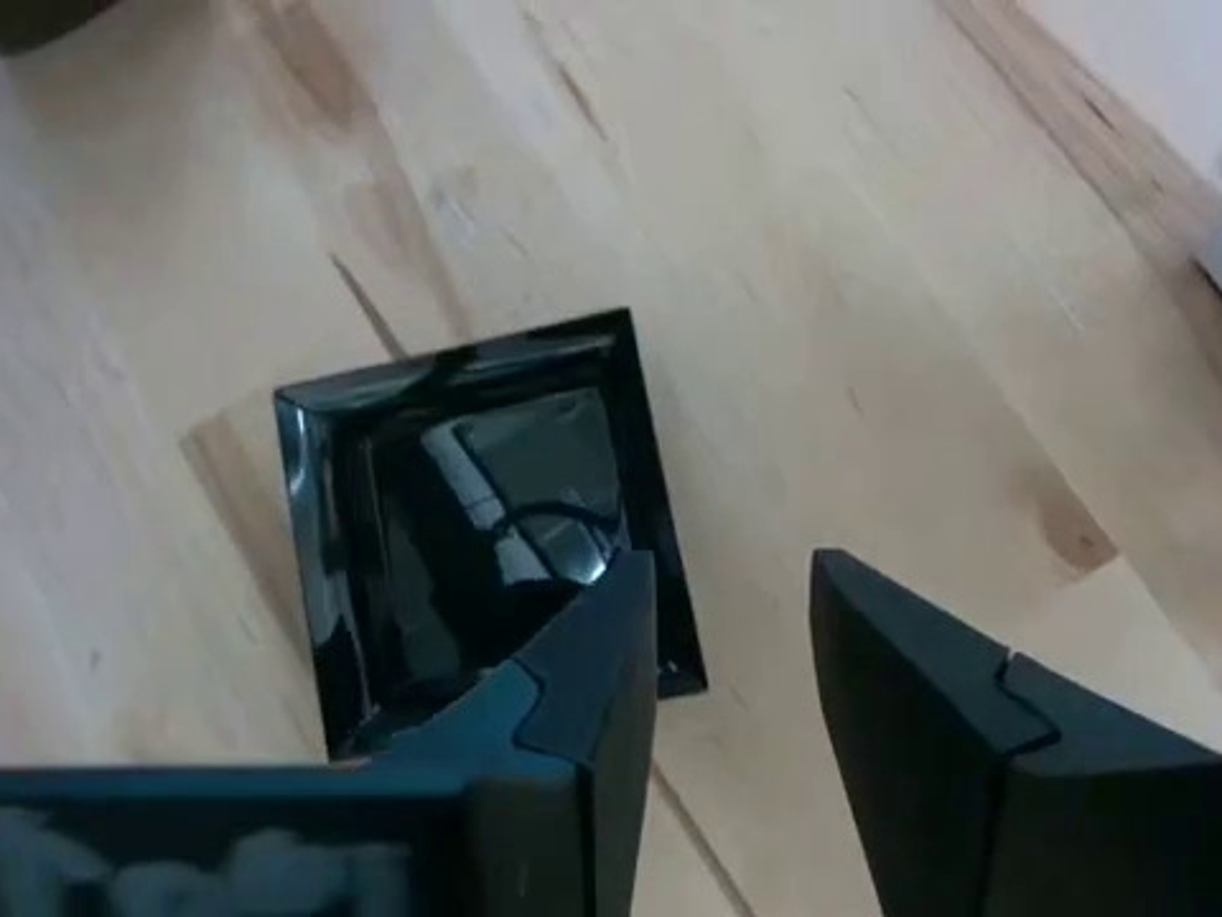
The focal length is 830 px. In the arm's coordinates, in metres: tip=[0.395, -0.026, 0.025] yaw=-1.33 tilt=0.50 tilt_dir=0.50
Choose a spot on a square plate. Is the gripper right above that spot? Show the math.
Square plate: at (683, 661)
Going straight down, the gripper lands at: (762, 587)
Gap right in the image ≈ -0.012 m
Gap up in the image ≈ -0.011 m
Image right, in the arm's axes = (cos(yaw), sin(yaw)) = (cos(-1.33), sin(-1.33)) = (0.238, -0.971)
Image up, in the arm's axes = (-sin(yaw), cos(yaw)) = (0.971, 0.238)
Move = gap right × image right + gap up × image up = -0.012 × (0.238, -0.971) + (-0.011) × (0.971, 0.238) = (-0.014, 0.009) m
Target = tip + move = (0.395, -0.026) + (-0.014, 0.009) = (0.381, -0.017) m
Distance to move = √((-0.014)² + 0.009²) = 0.017 m
Lined up (within 0.02 m)? 0.017 < 0.02, so yes
